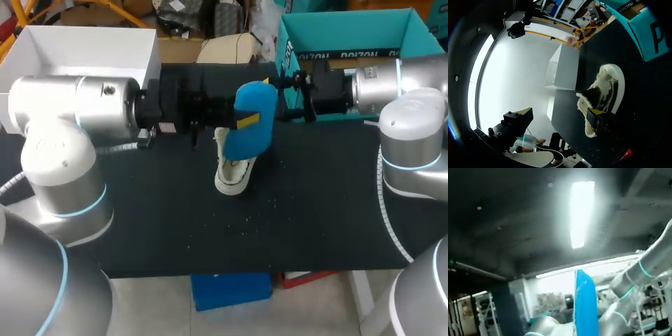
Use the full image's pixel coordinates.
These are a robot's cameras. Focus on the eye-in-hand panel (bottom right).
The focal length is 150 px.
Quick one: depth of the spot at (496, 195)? Estimated at 2.30 m.
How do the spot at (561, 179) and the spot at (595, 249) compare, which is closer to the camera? Pretty sure it's the spot at (561, 179).
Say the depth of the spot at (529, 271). Maybe 4.94 m.
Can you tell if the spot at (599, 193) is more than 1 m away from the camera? yes
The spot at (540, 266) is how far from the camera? Somewhere near 4.92 m.
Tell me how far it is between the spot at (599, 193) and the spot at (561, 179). I get 0.79 m.
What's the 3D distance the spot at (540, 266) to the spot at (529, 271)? That's roughly 0.42 m.
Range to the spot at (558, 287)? It's about 4.90 m away.
